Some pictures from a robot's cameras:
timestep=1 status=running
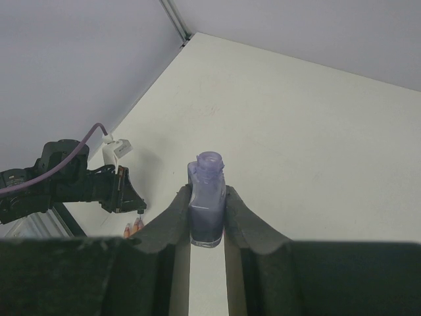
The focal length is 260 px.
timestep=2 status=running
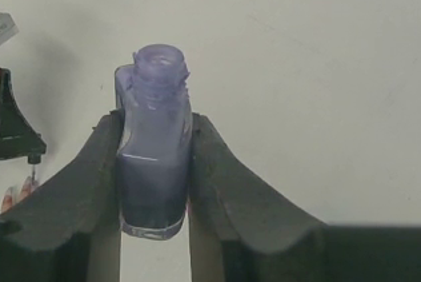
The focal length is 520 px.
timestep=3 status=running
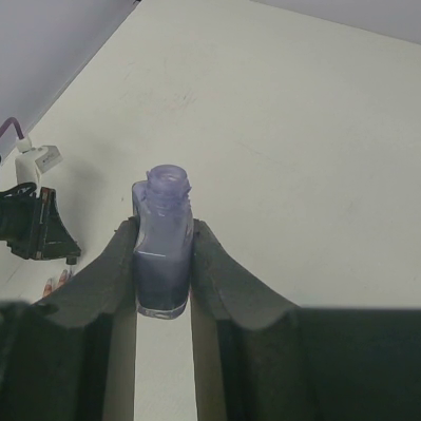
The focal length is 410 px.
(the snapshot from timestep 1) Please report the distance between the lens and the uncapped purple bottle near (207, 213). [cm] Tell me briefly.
Somewhere near 11.7 cm.
